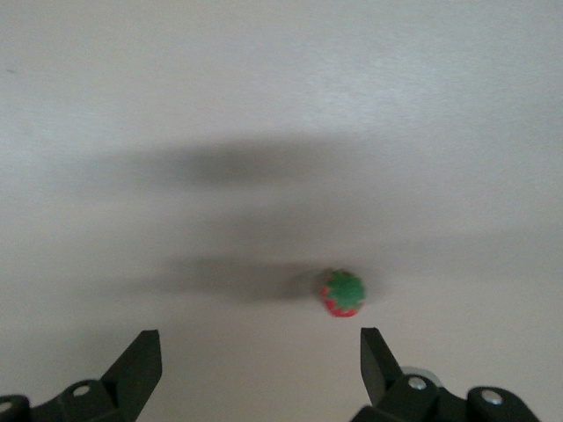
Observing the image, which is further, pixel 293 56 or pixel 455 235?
pixel 455 235

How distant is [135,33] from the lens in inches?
8.91

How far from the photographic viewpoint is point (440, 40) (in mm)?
215

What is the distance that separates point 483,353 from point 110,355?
314mm

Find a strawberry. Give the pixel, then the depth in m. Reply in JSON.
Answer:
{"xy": [344, 293], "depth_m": 0.253}

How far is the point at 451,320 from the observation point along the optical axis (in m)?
0.26

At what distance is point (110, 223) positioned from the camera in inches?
10.42

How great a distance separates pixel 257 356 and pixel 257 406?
0.05 m

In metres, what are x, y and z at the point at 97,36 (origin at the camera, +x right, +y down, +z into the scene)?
(-0.126, -0.119, 0.228)

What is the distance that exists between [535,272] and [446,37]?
0.18 meters

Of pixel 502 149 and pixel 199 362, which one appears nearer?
pixel 502 149

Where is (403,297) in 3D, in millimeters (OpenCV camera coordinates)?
(92, 66, 262)

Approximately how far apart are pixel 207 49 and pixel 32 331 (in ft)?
0.93

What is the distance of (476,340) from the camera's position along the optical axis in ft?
0.88

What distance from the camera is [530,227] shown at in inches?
9.47

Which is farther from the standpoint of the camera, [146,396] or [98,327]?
[98,327]

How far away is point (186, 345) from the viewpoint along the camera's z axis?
289mm

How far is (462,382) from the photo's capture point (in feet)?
0.91
